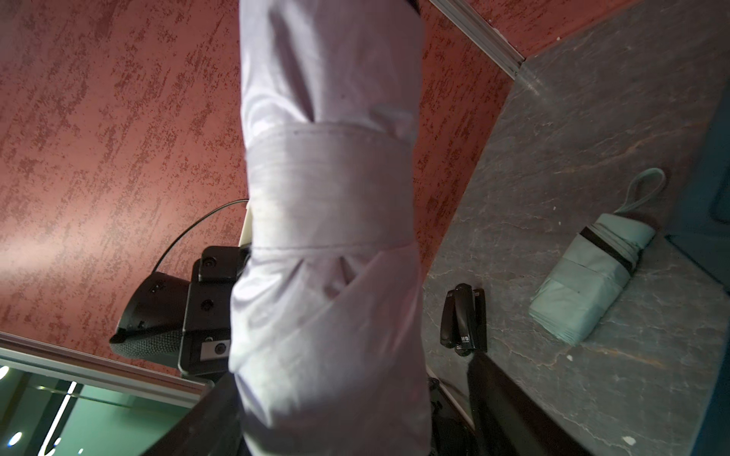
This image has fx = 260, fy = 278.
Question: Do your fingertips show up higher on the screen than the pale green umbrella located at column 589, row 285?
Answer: No.

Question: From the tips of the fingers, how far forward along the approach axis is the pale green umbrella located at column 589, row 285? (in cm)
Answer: About 18.1 centimetres along the axis.

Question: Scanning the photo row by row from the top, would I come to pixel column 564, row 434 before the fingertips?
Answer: No.

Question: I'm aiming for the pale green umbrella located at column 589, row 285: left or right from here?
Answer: The answer is right.

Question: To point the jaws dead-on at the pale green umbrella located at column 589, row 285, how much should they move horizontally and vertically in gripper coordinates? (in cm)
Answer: Move the gripper 27.0 centimetres to the right and 10.9 centimetres down.

